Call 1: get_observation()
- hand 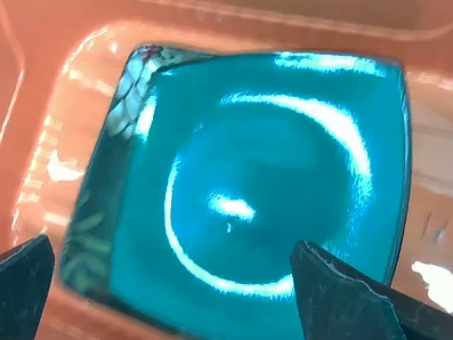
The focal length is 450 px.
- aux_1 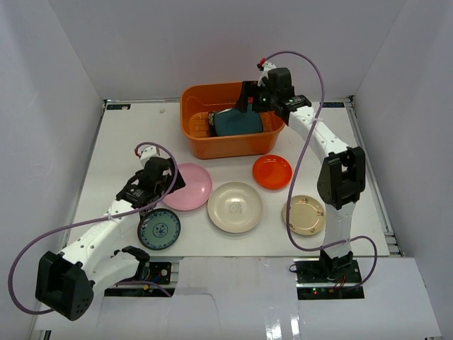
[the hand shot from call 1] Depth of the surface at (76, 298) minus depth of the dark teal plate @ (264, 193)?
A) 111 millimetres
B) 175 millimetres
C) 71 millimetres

C)

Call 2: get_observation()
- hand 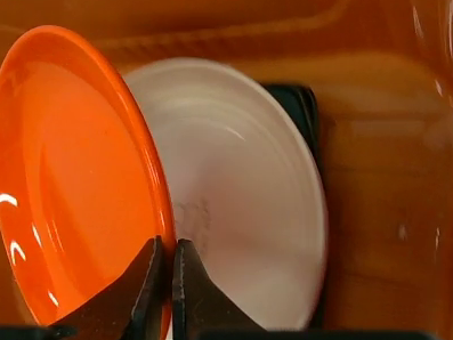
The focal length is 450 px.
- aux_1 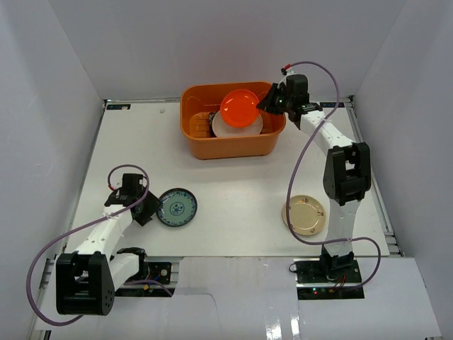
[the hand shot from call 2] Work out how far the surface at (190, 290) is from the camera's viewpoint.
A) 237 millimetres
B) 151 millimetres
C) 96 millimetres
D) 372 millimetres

C)

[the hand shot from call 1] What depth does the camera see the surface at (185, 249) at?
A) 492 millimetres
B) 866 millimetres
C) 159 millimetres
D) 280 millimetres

D)

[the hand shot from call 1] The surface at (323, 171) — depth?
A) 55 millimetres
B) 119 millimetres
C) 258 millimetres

C)

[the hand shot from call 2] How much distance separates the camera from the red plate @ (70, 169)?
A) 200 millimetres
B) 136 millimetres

A)

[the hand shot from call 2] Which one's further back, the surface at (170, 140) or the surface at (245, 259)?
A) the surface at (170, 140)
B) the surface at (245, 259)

A)

